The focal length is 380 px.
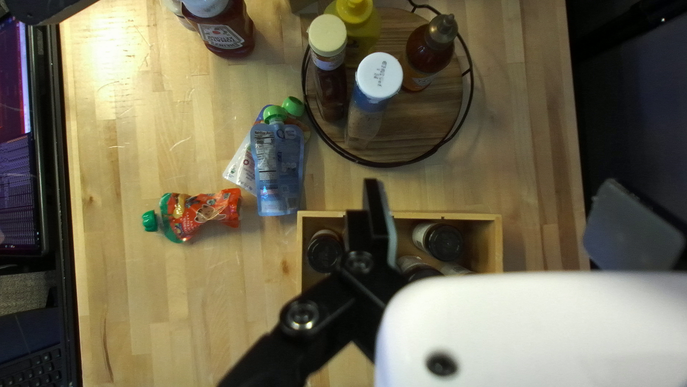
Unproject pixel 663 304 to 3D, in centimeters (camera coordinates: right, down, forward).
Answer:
(6.9, 2.5, 7.9)

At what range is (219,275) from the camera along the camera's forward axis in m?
0.55

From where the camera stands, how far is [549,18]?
1.893 feet

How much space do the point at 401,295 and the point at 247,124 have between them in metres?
0.51

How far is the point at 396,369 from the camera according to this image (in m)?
0.07

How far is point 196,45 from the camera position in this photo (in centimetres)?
55.8

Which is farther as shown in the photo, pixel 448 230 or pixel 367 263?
pixel 448 230

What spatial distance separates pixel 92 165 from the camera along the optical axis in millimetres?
549

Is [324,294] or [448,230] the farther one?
[448,230]

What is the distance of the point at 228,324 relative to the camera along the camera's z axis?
0.55 m

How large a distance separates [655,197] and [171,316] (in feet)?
2.64

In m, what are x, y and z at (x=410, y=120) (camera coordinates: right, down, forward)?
(0.107, -0.096, 0.541)

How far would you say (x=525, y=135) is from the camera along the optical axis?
57.2 centimetres

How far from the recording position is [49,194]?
539 mm

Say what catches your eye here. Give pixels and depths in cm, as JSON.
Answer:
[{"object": "laptop-like screen", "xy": [17, 143], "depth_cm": 54.7}]

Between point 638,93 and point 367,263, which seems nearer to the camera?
point 367,263

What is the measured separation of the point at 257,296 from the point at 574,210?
1.624 ft
